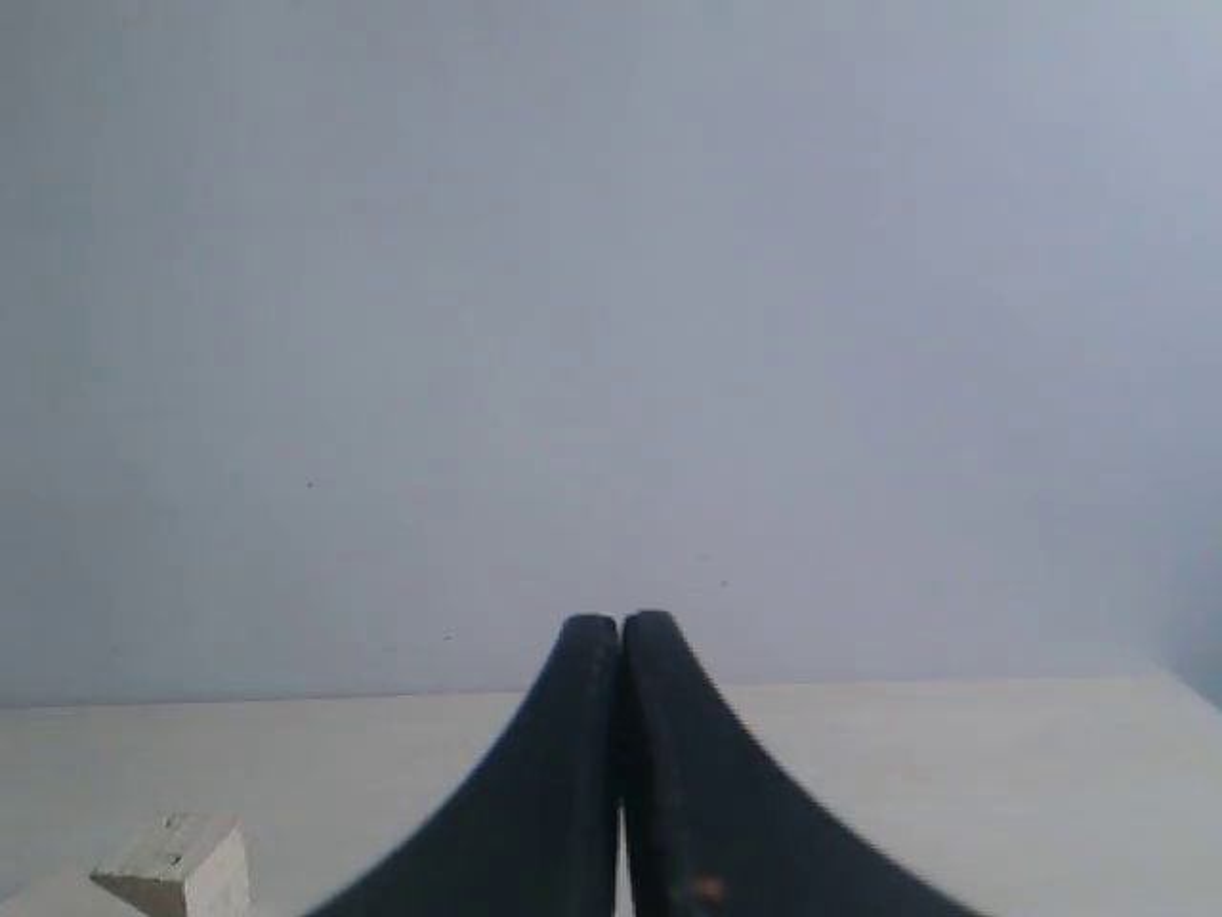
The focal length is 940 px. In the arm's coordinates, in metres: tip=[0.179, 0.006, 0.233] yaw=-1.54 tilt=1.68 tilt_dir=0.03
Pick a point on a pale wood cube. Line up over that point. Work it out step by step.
Pale wood cube: pixel (184, 868)
Spot straight below the gripper: below the image
Offset right in the image ≈ -0.198 m
Offset up in the image ≈ 0.267 m
Image right, in the arm's axes = (cos(yaw), sin(yaw)) = (cos(-1.54), sin(-1.54)) = (0.031, -1.000)
Image up, in the arm's axes = (-sin(yaw), cos(yaw)) = (1.000, 0.031)
Move = offset right · image right + offset up · image up = -0.198 · (0.031, -1.000) + 0.267 · (1.000, 0.031) = (0.261, 0.206) m
Goal = tip + move = (0.179, 0.006) + (0.261, 0.206) = (0.440, 0.212) m
Distance to move = √(0.261² + 0.206²) = 0.333 m
Lined up already (within 0.02 m)? 0.333 ≥ 0.02, so no
